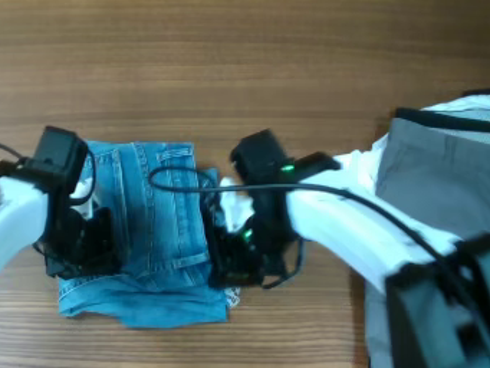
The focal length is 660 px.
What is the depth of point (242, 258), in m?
0.793
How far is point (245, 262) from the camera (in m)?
0.794
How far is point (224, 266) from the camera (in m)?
0.785
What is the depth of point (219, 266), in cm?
78.5
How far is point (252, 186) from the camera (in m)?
0.758
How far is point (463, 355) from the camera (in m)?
0.481
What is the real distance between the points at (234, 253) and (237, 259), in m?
0.008
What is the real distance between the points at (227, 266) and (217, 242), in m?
0.034
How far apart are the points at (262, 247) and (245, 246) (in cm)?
2.4
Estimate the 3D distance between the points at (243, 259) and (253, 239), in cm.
3.5
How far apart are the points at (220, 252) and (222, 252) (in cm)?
0.2
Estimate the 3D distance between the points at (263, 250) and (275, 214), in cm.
10.1
